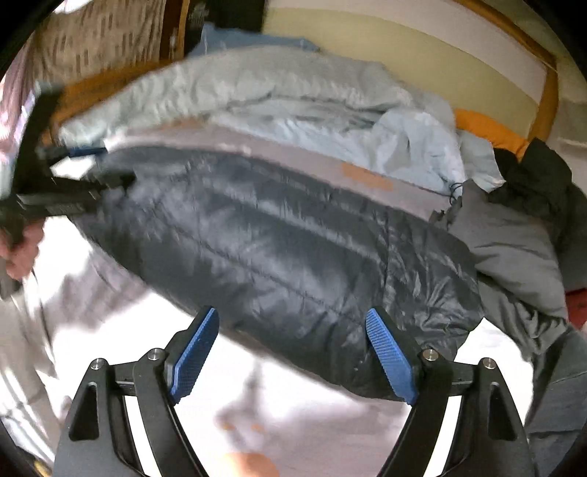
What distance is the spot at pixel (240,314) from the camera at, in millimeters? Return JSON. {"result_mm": 137}
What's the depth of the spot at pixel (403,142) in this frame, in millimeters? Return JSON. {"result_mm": 475}
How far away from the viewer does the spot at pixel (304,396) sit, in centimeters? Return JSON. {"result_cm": 16.0}
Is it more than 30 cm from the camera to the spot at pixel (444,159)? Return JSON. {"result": true}
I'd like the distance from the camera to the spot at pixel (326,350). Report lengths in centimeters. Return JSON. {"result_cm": 12.3}
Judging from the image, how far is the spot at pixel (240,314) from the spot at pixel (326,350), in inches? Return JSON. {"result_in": 2.3}
